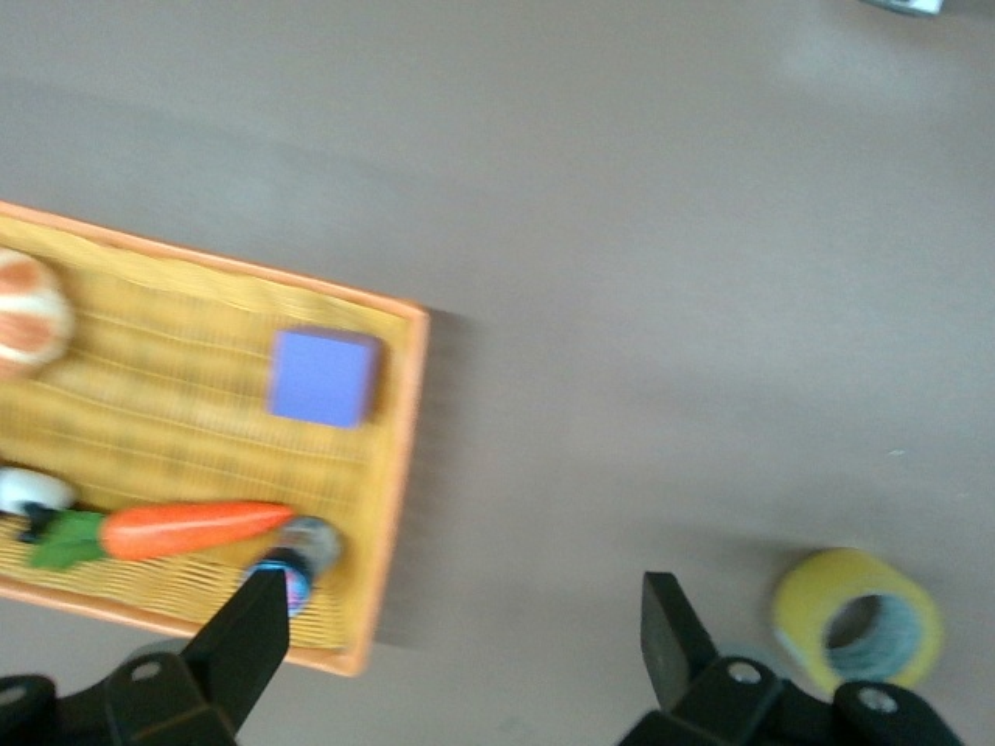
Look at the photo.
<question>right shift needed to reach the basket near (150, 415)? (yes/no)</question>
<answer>no</answer>
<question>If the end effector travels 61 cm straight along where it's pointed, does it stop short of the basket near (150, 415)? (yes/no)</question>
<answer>no</answer>
